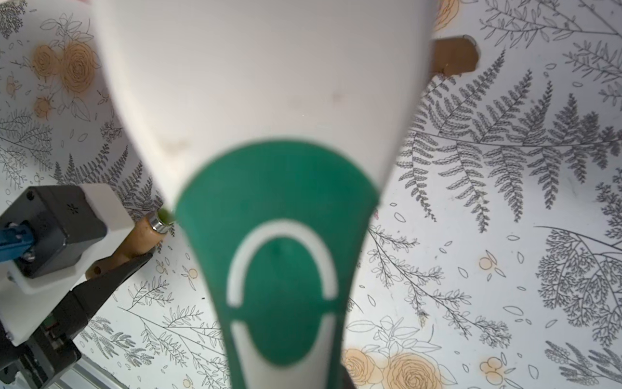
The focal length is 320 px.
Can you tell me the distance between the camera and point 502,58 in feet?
0.663

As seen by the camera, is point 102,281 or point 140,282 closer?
point 102,281

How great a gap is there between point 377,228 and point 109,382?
29.8 cm

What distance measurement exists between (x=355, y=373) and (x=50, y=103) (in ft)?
1.143

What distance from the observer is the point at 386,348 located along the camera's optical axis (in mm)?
235

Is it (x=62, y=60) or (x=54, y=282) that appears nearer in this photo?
(x=54, y=282)

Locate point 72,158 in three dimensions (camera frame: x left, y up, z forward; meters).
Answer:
(0.225, 0.032, 0.290)

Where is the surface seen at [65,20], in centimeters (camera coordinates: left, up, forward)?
(22.0, 14.5, 27.8)

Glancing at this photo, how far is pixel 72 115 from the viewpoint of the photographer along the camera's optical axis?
28.5cm

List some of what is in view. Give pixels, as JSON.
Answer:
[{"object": "brush", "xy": [265, 58]}]

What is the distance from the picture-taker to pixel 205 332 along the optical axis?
0.271 metres

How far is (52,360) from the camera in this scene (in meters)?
0.170

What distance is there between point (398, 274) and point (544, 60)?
0.485ft

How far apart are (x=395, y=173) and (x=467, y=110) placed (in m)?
0.055

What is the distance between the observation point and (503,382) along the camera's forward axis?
21.9 cm

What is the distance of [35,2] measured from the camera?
0.284m

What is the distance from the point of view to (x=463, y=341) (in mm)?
222

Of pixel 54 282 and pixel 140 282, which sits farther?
pixel 140 282
